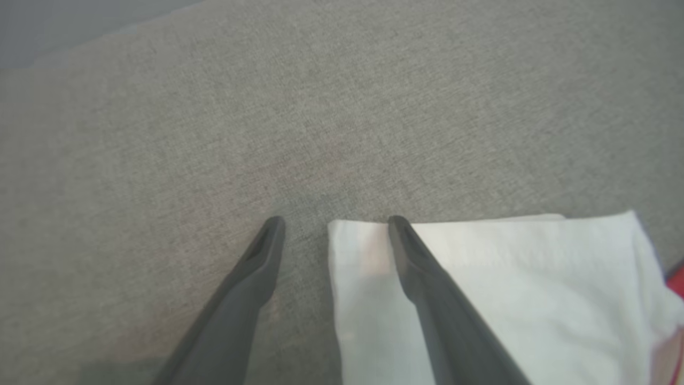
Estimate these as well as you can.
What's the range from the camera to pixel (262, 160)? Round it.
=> Somewhere near 0.10 m.
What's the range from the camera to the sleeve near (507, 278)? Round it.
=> Somewhere near 0.10 m.
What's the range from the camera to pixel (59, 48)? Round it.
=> Somewhere near 0.10 m.
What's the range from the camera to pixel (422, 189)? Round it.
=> Somewhere near 0.10 m.
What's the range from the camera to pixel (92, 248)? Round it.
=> Somewhere near 0.08 m.
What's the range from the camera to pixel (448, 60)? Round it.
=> Somewhere near 0.12 m.
